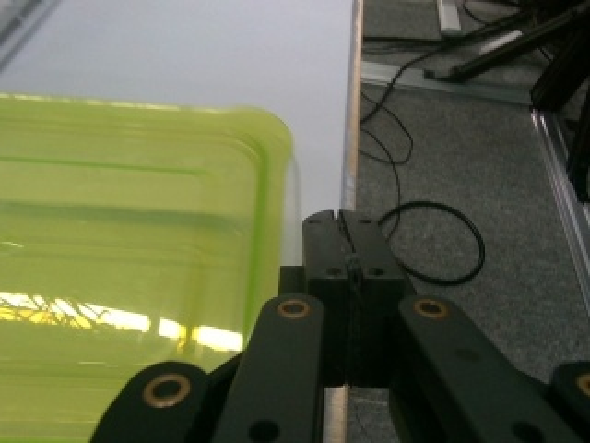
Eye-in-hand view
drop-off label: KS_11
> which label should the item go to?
KS_11
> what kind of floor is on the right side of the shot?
Dark grey carpet
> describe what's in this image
A black robot gripper with closed fingers is at the edge of a pale tabletop, with a translucent yellow-green plastic container on the left and black cables on a grey carpeted floor to the right.
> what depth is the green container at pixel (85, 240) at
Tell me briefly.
About 0.166 m from the camera.
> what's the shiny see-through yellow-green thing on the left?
It looks like a plastic tray or container, or possibly its lid.
